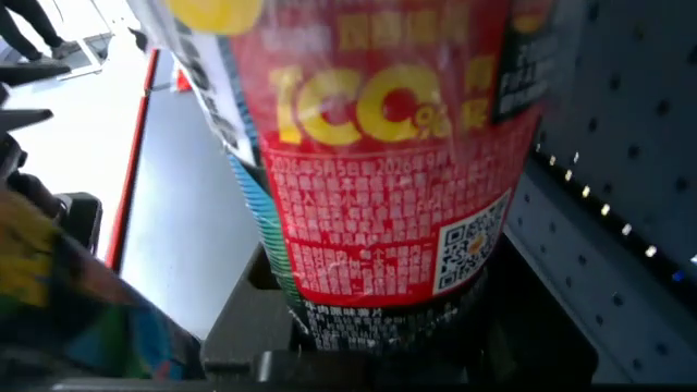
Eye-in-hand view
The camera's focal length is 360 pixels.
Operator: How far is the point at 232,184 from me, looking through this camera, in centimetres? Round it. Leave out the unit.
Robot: 34
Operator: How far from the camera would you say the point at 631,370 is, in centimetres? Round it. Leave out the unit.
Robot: 19
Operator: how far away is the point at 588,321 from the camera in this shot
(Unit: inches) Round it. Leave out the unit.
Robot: 8
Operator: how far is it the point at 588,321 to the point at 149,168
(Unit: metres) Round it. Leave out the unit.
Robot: 0.40
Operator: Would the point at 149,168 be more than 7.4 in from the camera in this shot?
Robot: Yes
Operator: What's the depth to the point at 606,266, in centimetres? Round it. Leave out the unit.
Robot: 19
